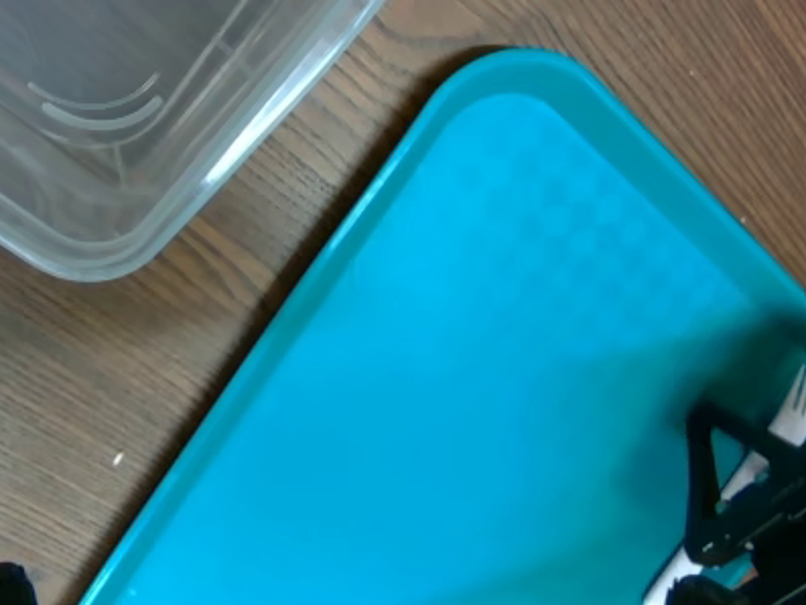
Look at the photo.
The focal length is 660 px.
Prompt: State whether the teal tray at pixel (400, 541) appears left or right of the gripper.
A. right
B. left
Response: A

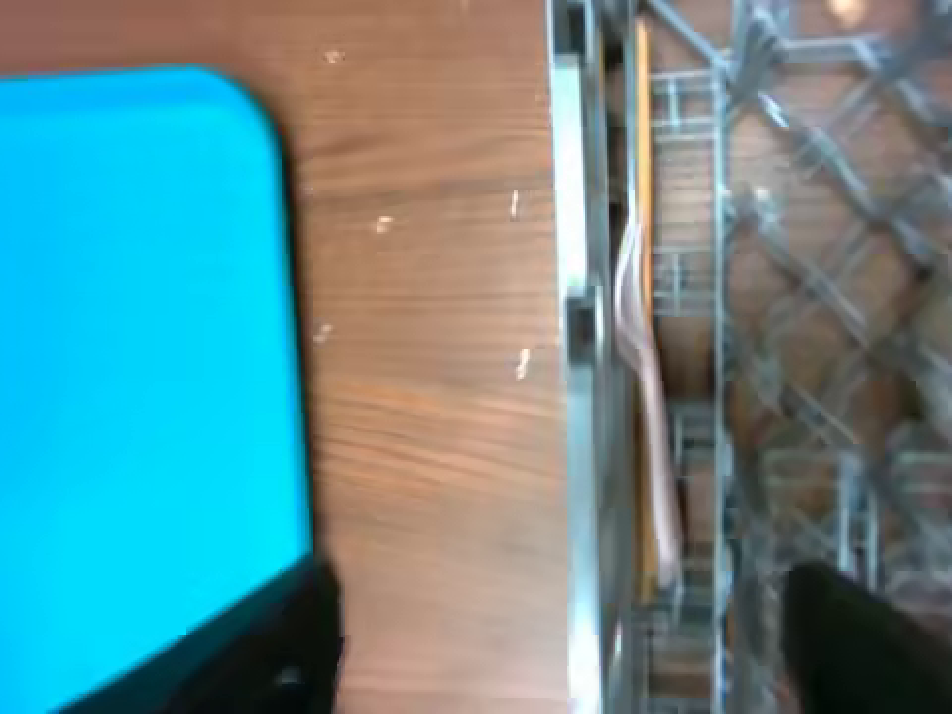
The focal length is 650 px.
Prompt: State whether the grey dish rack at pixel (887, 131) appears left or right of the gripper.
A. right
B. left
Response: A

